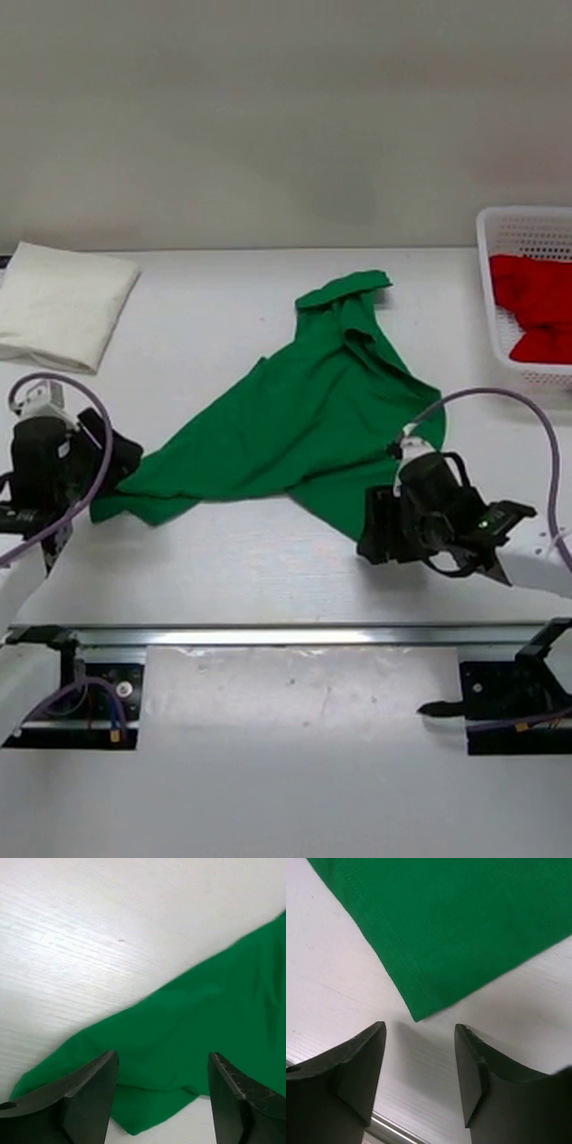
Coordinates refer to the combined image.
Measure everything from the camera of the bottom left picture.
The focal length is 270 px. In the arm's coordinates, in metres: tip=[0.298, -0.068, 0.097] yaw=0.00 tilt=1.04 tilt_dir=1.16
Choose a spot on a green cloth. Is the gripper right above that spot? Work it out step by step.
Green cloth: at (246, 1024)
Spot straight below the gripper: (109, 1050)
Offset right in the picture: about 0.144 m
Offset up in the picture: about 0.023 m
Picture right, in the arm's axes = (cos(yaw), sin(yaw)) = (cos(0.00), sin(0.00)) = (1.000, 0.000)
Picture up, in the arm's axes = (-sin(yaw), cos(yaw)) = (0.000, 1.000)
Move = offset right * picture right + offset up * picture up = 0.144 * (1.000, 0.000) + 0.023 * (0.000, 1.000) = (0.144, 0.023) m
New position = tip + move = (0.298, -0.068) + (0.144, 0.023) = (0.442, -0.045) m
Distance to move = sqrt(0.144^2 + 0.023^2) = 0.146 m
Lined up (within 0.02 m)? 0.146 >= 0.02, so no
